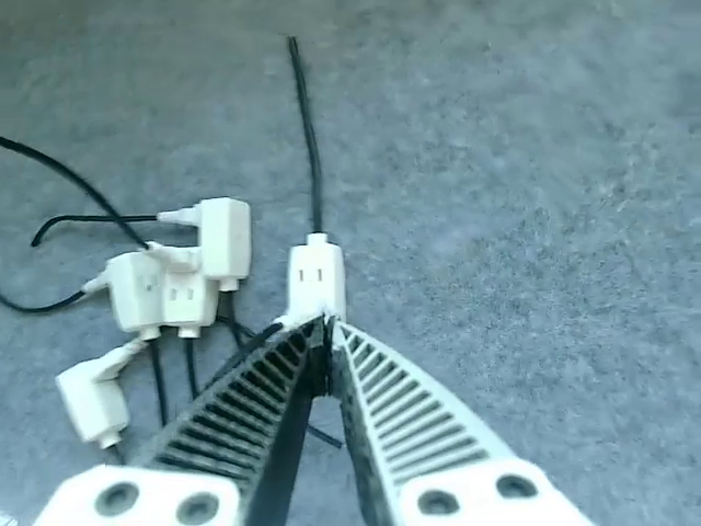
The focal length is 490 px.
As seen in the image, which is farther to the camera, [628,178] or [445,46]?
[445,46]

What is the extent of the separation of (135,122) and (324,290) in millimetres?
196

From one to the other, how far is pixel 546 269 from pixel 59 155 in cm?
35.0

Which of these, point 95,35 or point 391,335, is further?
point 95,35

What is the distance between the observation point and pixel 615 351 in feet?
0.83

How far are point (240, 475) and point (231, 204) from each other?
9.17 inches

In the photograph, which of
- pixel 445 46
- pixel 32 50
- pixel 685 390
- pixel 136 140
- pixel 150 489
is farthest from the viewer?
pixel 32 50

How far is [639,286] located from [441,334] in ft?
0.34

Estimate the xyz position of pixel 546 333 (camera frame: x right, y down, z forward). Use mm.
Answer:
(104, 37, 263)

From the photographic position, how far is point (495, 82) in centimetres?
28.2

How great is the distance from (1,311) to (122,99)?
0.609 ft

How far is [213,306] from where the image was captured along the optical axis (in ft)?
1.02

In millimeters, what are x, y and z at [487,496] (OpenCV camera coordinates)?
(20, 34, 72)

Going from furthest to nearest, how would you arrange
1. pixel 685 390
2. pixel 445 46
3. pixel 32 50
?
pixel 32 50, pixel 445 46, pixel 685 390

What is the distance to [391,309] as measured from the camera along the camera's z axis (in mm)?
289

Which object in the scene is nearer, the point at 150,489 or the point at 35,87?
the point at 150,489

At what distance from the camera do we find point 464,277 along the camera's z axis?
0.912 ft

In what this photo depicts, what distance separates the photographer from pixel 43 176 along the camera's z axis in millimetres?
375

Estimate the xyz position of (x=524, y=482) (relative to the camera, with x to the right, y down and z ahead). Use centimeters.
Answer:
(2.7, 3.4, 7.6)

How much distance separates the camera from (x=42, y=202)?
1.226ft

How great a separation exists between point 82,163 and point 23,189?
5.8 cm

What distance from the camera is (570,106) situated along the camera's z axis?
26.9cm

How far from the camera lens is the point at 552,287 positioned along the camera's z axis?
0.867 feet
